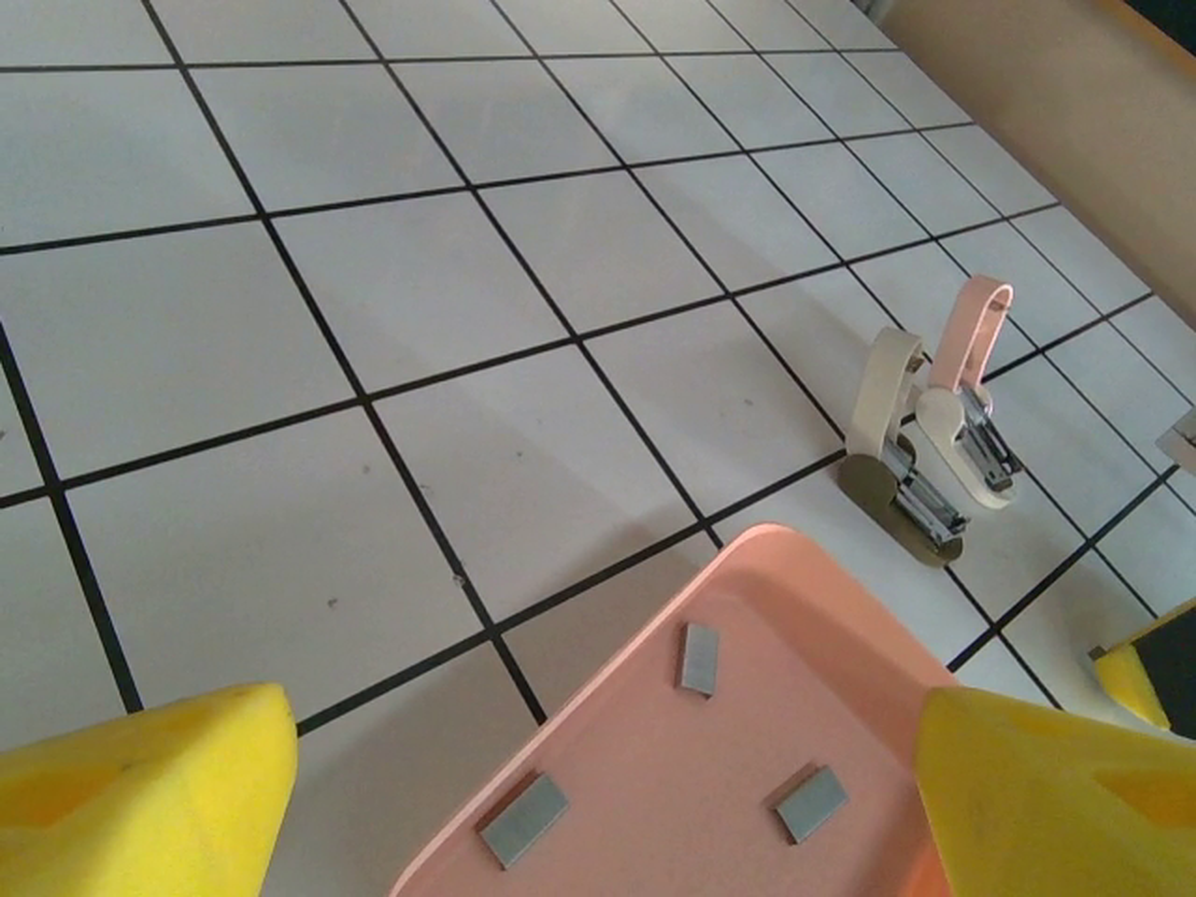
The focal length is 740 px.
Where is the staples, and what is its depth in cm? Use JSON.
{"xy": [699, 658], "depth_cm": 25.9}
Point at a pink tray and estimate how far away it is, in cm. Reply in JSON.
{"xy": [806, 615], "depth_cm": 27.0}
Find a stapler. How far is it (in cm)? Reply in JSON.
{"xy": [894, 494], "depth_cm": 32.1}
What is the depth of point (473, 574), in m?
0.25
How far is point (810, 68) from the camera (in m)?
0.57
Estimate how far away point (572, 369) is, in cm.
32.0
